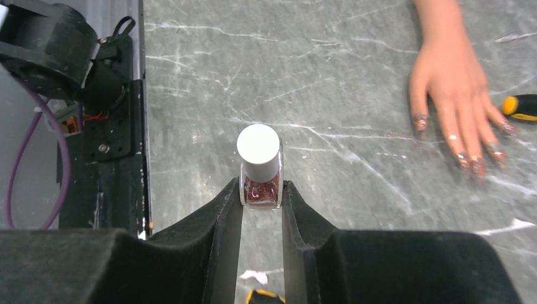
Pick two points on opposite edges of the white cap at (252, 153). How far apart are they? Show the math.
Real size ≈ 1.4 cm
Edges: (239, 153), (278, 153)
Apparent size = 278 − 239 = 39 px
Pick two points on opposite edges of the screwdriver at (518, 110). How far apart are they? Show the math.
Real size ≈ 2.7 cm
Edges: (518, 95), (518, 119)
Apparent size = 119 − 95 = 24 px
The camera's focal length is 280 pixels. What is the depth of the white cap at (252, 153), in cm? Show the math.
Depth = focal length × real size ÷ apparent size = 280 × 1.4 ÷ 39 = 10.1 cm
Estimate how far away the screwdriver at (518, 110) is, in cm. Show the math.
Depth = focal length × real size ÷ apparent size = 280 × 2.7 ÷ 24 = 31.5 cm
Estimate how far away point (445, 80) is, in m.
0.316
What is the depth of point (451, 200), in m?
0.311
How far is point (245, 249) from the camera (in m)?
0.325
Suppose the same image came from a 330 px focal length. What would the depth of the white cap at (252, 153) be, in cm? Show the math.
Depth = focal length × real size ÷ apparent size = 330 × 1.4 ÷ 39 = 11.8 cm
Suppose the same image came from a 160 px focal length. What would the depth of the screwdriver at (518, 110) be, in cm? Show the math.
Depth = focal length × real size ÷ apparent size = 160 × 2.7 ÷ 24 = 18.0 cm
